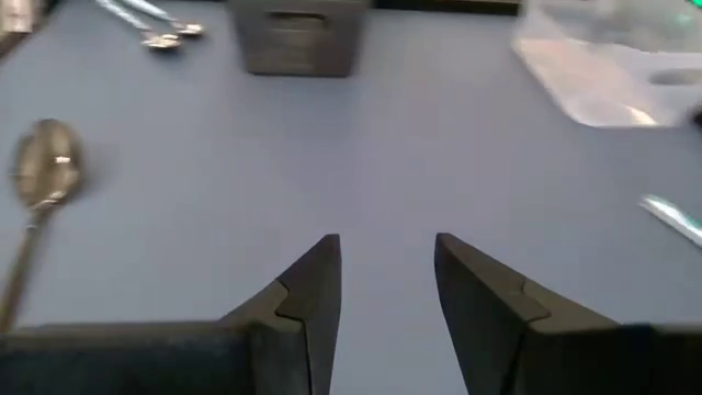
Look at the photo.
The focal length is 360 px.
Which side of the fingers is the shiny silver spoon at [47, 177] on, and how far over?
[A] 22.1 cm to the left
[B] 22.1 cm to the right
[A]

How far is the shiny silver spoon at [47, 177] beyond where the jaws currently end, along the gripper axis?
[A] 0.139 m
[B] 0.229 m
[A]

